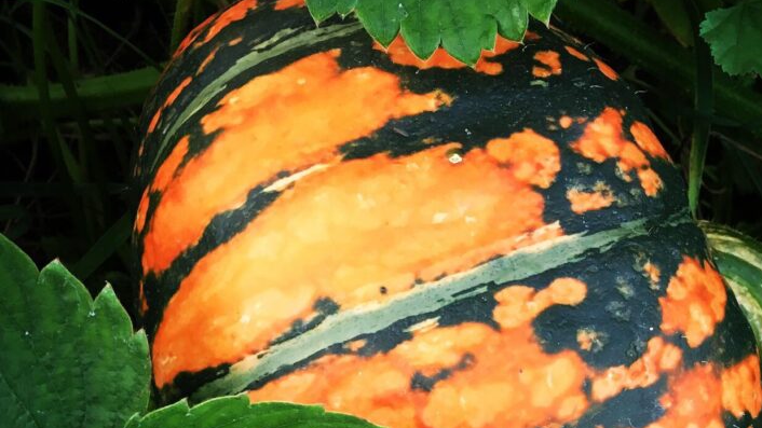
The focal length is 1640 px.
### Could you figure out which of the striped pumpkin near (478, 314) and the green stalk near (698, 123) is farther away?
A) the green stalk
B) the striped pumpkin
A

